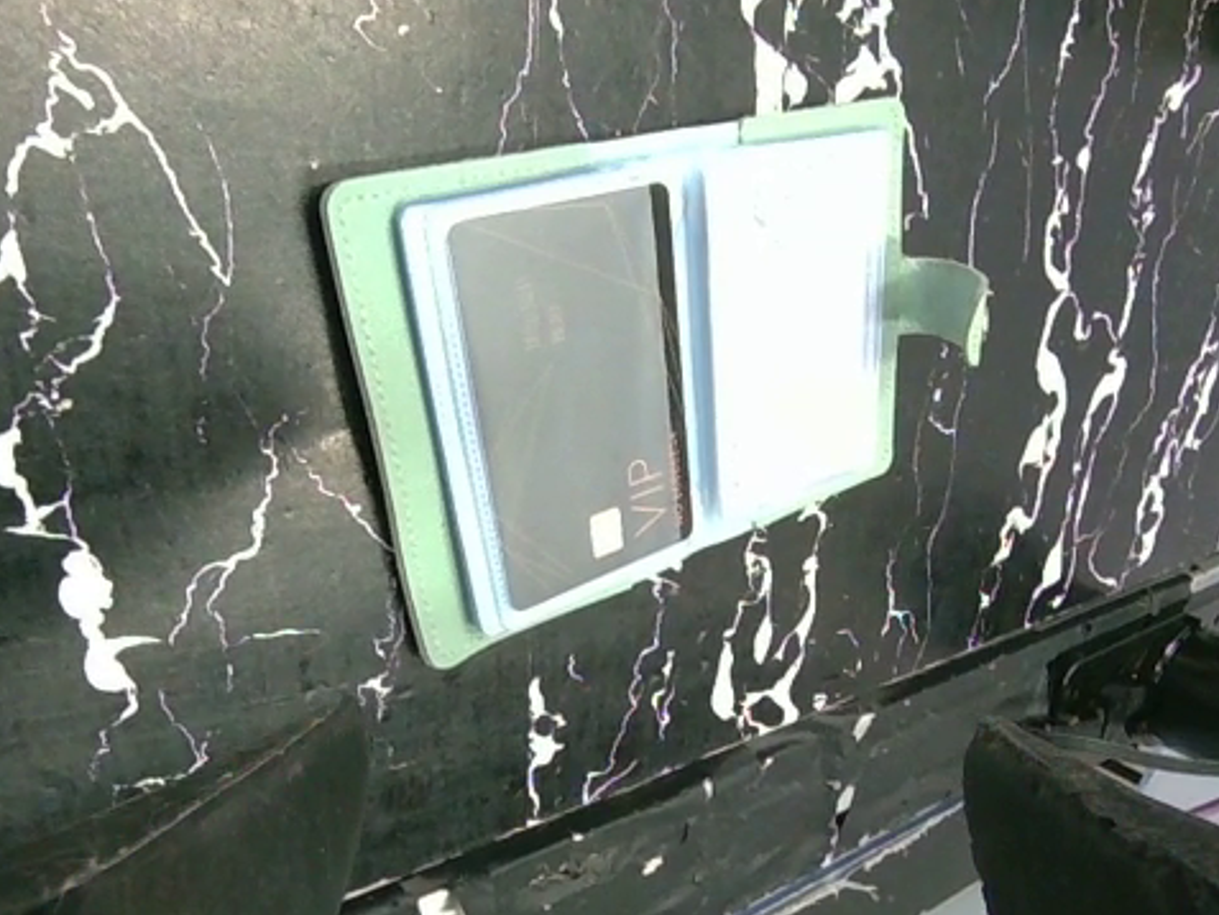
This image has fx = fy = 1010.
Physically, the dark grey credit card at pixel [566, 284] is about 83 mm in length.
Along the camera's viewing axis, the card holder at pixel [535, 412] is 214 mm out.
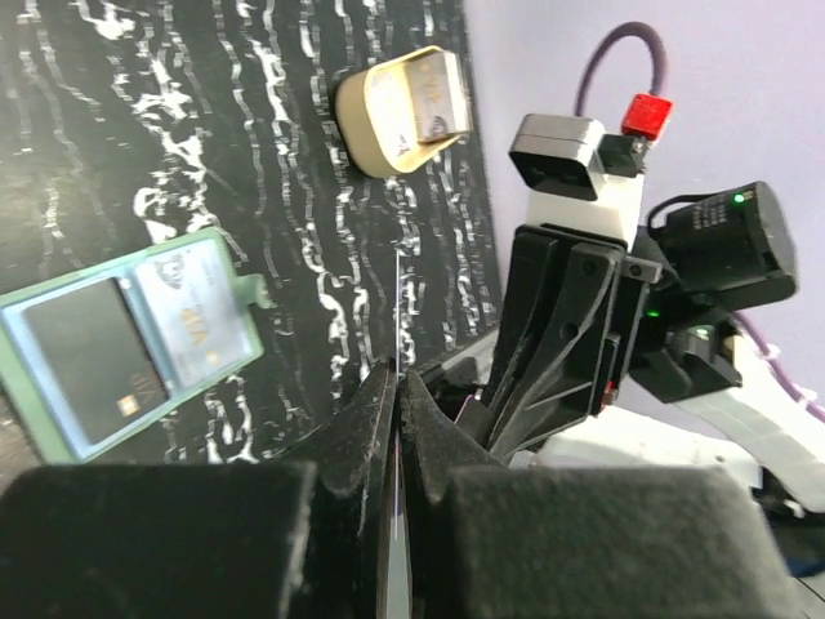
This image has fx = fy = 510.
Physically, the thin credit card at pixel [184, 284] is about 91 mm in length.
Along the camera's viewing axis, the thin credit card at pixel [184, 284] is 340 mm out.
